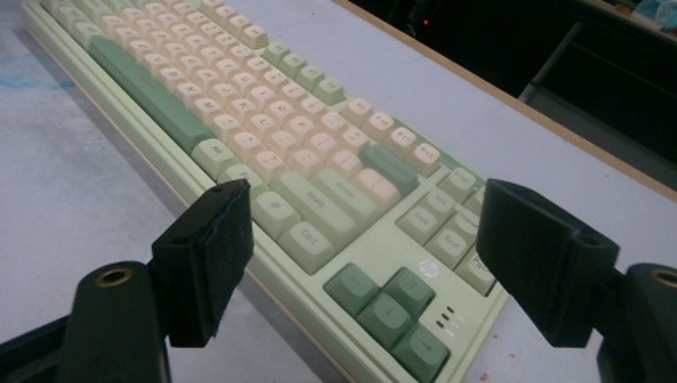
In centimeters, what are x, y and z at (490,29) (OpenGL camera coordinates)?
(69.4, 73.3, -156.1)

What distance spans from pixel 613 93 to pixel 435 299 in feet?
5.253

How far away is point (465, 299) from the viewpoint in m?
0.165

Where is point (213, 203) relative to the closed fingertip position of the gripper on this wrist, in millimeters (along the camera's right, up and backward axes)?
(-39, 4, 29)

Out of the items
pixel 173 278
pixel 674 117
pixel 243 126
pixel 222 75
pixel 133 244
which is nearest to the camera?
pixel 173 278

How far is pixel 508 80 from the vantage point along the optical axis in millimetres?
1556

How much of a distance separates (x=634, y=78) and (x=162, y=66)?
1625 mm

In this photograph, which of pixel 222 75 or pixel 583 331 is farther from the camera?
pixel 222 75

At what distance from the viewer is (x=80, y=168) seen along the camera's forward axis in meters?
0.186

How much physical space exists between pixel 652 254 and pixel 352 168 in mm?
271

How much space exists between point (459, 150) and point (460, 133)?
0.105 ft

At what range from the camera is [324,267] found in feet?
0.524

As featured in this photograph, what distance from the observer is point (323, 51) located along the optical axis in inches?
14.89

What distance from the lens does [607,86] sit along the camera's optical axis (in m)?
1.330

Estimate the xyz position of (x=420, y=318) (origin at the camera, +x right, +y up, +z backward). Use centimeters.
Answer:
(3.7, -5.6, -15.3)

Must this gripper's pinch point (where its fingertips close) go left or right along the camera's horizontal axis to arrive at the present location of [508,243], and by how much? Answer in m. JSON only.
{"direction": "right", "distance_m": 0.035}

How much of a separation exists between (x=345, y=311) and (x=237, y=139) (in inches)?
4.28

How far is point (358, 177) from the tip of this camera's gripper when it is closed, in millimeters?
85

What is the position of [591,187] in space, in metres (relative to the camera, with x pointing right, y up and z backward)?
(0.244, 0.004, -0.331)

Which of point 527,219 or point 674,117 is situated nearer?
point 527,219

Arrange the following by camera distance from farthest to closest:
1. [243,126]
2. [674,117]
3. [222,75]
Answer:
[674,117]
[222,75]
[243,126]

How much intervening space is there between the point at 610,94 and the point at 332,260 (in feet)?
5.344

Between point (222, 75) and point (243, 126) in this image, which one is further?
point (222, 75)

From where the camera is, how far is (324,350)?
14.8 centimetres

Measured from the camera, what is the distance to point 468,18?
5.341ft

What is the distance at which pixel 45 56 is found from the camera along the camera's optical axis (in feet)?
0.797

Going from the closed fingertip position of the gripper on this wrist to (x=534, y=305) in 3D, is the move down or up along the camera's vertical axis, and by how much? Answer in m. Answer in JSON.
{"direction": "down", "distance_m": 0.020}
